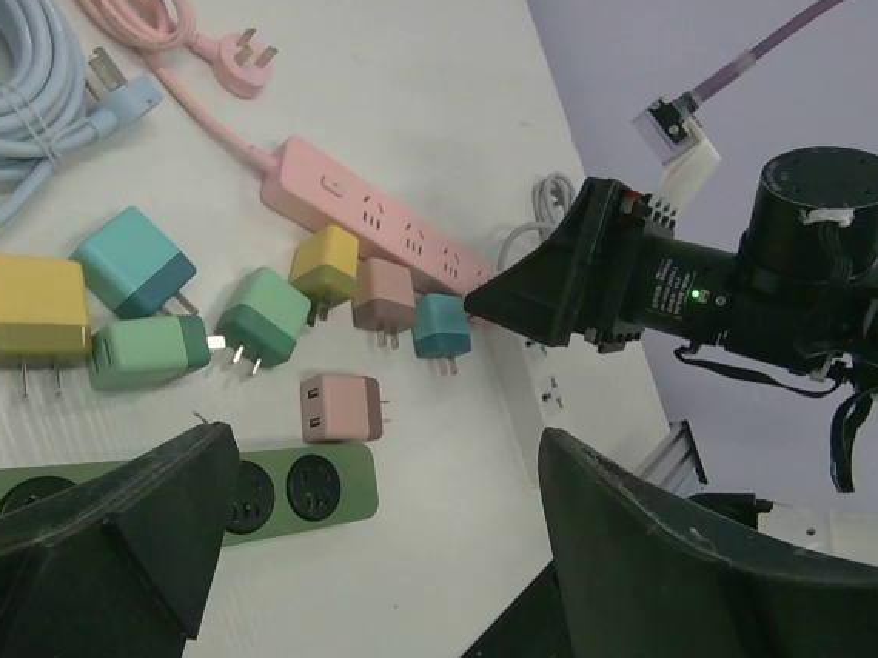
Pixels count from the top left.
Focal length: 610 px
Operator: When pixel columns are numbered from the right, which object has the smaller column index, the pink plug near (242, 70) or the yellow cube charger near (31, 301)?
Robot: The pink plug
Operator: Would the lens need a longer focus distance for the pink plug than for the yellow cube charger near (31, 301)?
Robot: Yes
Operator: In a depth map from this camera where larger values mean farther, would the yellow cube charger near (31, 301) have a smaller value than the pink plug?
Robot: Yes
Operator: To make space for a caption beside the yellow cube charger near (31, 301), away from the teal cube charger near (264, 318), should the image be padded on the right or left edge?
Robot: Left
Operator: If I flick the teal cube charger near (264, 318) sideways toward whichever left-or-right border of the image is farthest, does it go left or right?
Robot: Right
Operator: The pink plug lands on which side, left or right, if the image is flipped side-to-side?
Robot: Right
